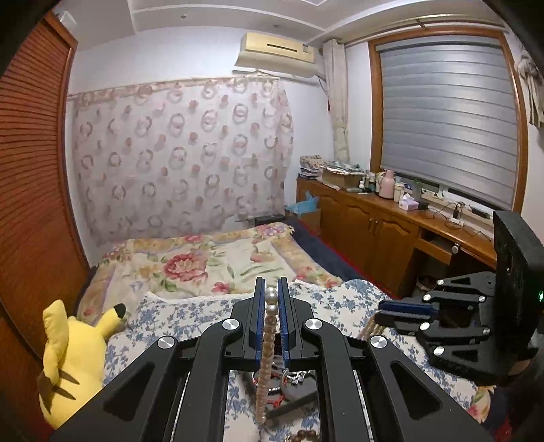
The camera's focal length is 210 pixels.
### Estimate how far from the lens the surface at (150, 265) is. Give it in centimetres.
Roughly 106.5 cm.

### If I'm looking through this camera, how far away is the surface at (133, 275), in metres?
0.925 m from the camera.

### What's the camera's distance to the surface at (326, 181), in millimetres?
1975 mm or so.

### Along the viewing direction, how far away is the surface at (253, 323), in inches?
Maybe 3.4 in.

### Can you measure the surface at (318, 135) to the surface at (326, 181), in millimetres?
Approximately 729 mm.

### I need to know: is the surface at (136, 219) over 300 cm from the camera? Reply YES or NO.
NO

